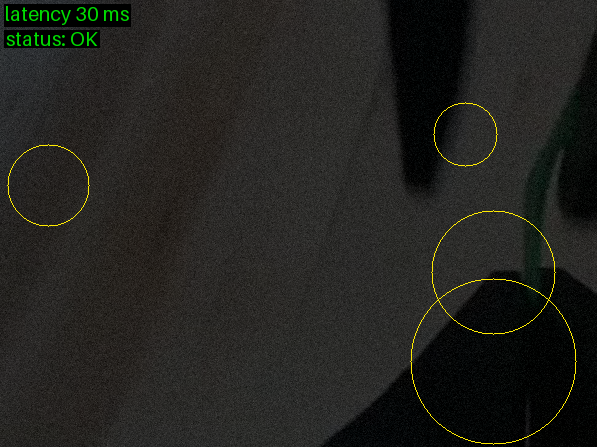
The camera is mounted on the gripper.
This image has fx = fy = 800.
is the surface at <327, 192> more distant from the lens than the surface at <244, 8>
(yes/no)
no

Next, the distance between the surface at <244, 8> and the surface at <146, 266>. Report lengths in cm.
9.4 cm

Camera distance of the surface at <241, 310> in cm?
22.8 cm

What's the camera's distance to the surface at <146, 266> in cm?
24.9 cm

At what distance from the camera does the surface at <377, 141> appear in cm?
23.1 cm

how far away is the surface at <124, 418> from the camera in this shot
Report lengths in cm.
23.1 cm

